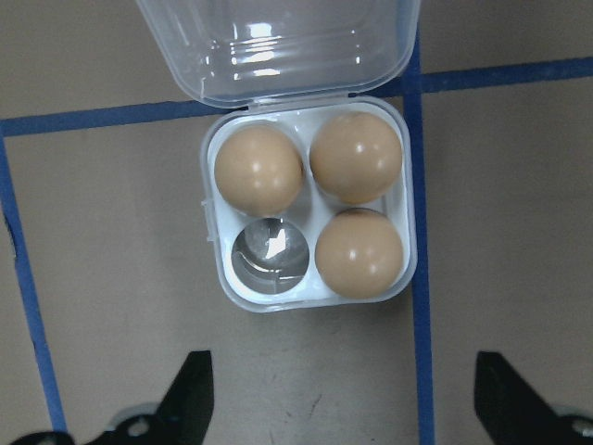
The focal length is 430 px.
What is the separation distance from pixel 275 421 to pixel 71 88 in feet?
0.78

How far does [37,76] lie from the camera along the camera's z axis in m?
0.24

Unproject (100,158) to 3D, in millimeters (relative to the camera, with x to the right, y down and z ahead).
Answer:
(-116, -37, 249)

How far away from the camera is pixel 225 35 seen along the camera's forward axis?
0.23 m

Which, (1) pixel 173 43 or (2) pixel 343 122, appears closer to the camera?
(2) pixel 343 122

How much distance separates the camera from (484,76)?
0.23 meters

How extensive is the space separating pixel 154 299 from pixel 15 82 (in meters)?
0.15

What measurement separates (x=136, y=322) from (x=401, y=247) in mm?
170

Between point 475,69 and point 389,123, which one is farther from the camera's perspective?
point 475,69

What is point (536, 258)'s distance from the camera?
251 millimetres

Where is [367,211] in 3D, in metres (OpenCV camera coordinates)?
(0.033, -0.005, 0.208)

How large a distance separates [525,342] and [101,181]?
0.894 feet

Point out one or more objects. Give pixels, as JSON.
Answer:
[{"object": "clear plastic four-cup tray", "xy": [215, 209]}]

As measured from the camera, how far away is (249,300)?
0.746 ft

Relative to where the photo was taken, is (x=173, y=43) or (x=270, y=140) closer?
(x=270, y=140)

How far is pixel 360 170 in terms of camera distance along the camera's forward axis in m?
0.18

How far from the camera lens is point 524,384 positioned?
11.7 cm

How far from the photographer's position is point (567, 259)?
25.1 cm
